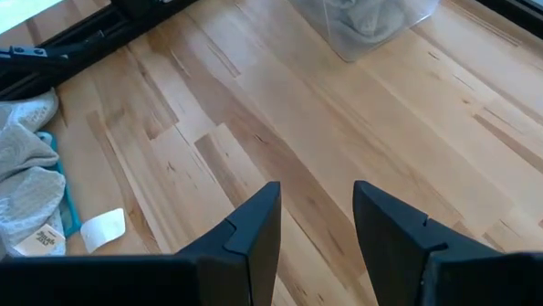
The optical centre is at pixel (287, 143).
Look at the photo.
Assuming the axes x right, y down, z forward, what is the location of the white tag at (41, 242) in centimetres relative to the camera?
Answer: -25.6, 10.0, 29.6
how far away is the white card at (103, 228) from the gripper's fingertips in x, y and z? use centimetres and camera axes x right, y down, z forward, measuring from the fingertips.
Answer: -22.0, 7.5, 21.3
